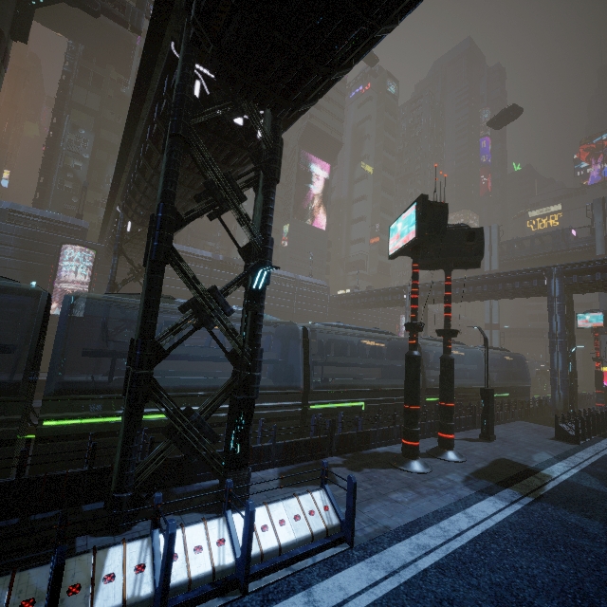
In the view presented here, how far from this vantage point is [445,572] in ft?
18.0

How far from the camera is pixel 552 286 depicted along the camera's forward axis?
25203 millimetres

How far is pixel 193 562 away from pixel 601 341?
174 ft

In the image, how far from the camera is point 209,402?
7805mm

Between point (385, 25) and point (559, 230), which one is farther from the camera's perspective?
point (559, 230)

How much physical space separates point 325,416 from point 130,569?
9.18 meters

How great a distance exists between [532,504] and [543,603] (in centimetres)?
437

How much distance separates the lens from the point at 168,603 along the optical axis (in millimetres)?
4176

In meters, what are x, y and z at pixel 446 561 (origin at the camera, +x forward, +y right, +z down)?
(5.76, 2.71, 4.91)

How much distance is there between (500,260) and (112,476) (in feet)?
194

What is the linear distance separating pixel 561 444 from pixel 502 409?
4.16 meters

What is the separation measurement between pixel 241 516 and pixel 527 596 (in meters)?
4.97

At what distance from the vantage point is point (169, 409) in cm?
652

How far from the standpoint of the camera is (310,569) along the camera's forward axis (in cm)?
528

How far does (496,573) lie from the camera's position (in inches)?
219

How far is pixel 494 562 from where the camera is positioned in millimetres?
5848

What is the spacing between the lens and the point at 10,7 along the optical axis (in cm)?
1672

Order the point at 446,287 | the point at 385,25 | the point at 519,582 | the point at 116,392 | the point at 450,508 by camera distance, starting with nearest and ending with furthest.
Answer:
the point at 519,582
the point at 385,25
the point at 450,508
the point at 116,392
the point at 446,287

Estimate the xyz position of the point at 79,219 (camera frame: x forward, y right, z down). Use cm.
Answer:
(2877, -2126, -796)

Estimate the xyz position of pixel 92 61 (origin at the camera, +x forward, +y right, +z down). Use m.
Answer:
(39.09, -27.18, -31.21)

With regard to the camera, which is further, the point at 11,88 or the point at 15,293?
the point at 11,88

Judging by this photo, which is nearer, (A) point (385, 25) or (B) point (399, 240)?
(A) point (385, 25)

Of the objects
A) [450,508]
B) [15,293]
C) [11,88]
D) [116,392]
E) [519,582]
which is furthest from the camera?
[11,88]
